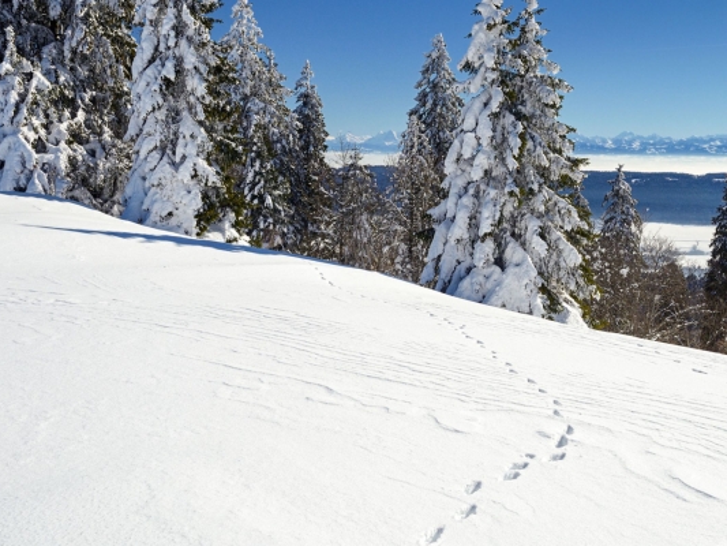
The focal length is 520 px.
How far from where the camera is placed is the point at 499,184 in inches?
593

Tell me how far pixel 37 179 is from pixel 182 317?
15687 mm

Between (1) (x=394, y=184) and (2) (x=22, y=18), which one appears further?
(1) (x=394, y=184)

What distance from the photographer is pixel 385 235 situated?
101 ft

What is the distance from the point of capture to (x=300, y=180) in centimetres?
3245

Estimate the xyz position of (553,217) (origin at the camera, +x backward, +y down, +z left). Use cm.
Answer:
(-1525, -164, -564)

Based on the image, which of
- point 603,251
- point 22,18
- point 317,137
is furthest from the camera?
point 317,137

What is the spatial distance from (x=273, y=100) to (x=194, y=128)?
41.0 ft

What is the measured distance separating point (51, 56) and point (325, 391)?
2045cm

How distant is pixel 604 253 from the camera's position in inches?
1059

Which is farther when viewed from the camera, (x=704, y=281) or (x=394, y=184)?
(x=704, y=281)

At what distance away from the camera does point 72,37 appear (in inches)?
746

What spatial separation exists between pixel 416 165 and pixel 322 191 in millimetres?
10852

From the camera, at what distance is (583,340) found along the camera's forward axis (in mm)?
7767

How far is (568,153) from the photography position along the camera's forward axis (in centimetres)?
1577

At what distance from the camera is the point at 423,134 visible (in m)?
27.4

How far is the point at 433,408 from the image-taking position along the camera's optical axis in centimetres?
408

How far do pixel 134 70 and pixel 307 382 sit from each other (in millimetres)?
16705

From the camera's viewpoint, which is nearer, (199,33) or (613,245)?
(199,33)

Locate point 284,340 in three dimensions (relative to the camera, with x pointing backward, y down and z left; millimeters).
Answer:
(-5750, 751, 878)

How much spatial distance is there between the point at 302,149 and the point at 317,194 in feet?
10.0

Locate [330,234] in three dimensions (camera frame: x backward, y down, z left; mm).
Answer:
(-34137, -2567, 2156)

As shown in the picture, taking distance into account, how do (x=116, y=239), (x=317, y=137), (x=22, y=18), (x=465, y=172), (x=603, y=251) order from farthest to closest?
(x=317, y=137), (x=603, y=251), (x=22, y=18), (x=465, y=172), (x=116, y=239)
